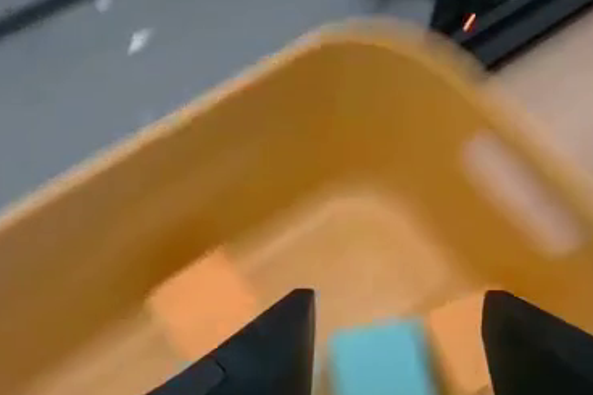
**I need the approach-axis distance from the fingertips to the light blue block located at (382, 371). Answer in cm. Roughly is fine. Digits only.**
5

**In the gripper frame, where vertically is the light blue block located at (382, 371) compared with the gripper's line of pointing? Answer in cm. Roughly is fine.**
down by 4

